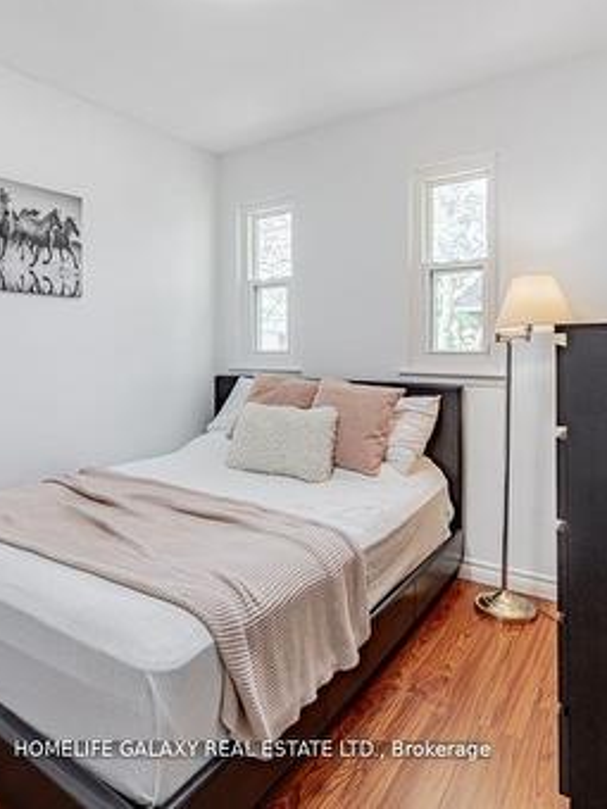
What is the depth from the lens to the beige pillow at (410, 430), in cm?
280.9
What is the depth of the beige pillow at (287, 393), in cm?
309.6
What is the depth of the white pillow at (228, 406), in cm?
349.6
